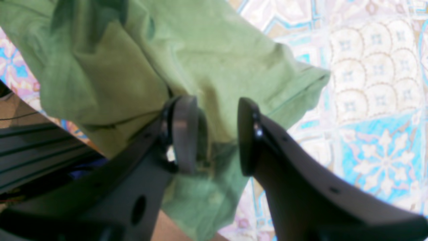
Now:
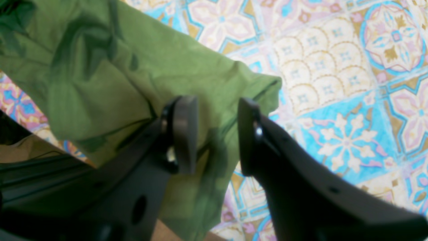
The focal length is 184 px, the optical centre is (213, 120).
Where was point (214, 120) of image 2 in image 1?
hidden
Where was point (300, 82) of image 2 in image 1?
[352, 86]
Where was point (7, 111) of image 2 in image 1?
out of view
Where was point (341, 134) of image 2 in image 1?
[383, 153]
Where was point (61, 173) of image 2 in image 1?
[53, 144]
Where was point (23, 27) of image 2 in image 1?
out of view
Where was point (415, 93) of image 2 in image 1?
out of view
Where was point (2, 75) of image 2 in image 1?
out of view
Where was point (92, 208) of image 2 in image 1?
on the gripper
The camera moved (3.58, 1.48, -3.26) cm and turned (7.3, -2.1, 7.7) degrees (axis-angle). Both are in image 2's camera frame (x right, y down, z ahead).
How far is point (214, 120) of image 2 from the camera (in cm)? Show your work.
Same point in image 1: hidden, so can't triangulate
Depth ≈ 18.2 cm
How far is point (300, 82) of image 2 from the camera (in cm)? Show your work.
Same point in image 1: (352, 86)
Lens distortion: small
Without the rotation = (352, 86) rotated by (-7.3, 2.1, -7.7) degrees = (355, 90)
Shift in x = 355 − 300 = 55 px
Pixels from centre = 355 − 213 = 142 px
Depth = (focal length × move right − pixels from centre × move ahead) / shift = (184 × 3.58 − 142 × (-3.26)) / 55 = (658.72 − (-462.92)) / 55 = 1121.64 / 55 = 20.4 cm
